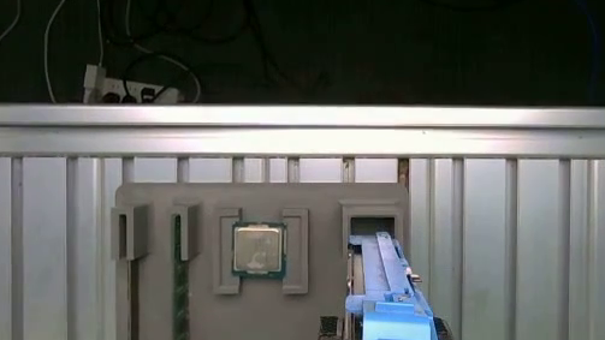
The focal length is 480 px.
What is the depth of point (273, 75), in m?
1.181
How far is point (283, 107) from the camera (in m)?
0.345
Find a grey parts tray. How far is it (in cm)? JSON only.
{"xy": [196, 316], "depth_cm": 33.3}
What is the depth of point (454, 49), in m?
1.196
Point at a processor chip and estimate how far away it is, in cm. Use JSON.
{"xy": [257, 242], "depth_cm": 32.5}
